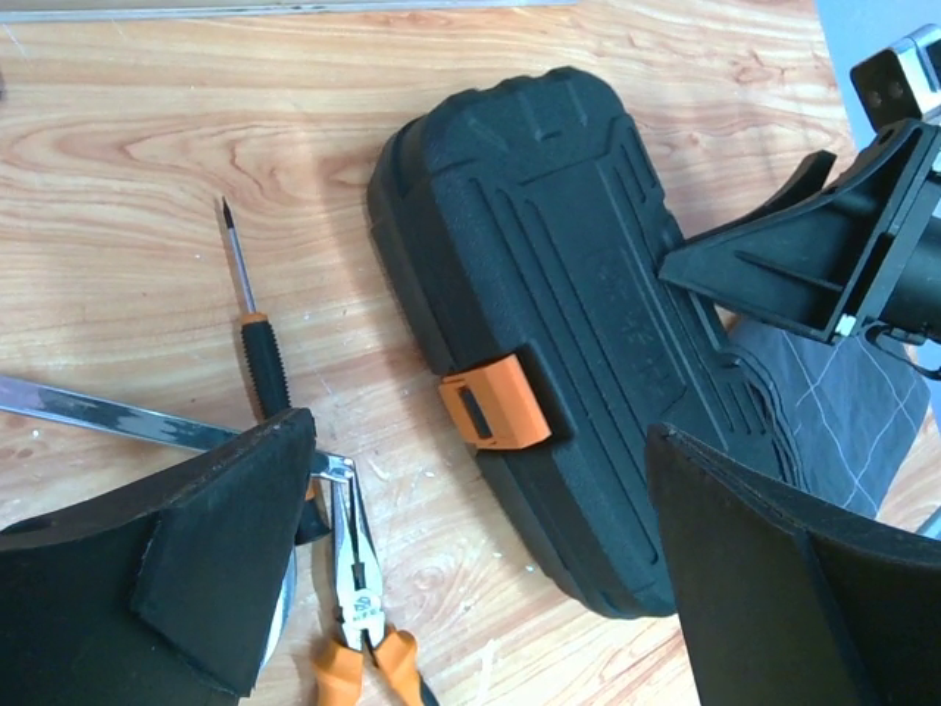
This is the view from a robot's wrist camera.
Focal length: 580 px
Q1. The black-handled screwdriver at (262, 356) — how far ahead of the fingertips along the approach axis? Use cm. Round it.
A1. 6

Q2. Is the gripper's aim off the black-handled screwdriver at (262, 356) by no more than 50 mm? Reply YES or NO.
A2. NO

